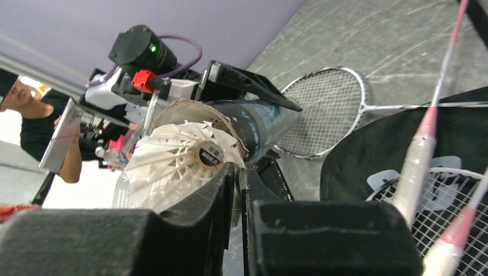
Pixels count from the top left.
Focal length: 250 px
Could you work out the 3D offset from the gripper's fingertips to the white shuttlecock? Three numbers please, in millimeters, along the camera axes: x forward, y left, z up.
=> (10, 38, 7)
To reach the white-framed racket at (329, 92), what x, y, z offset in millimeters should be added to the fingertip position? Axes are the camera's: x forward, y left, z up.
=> (359, -171, 110)
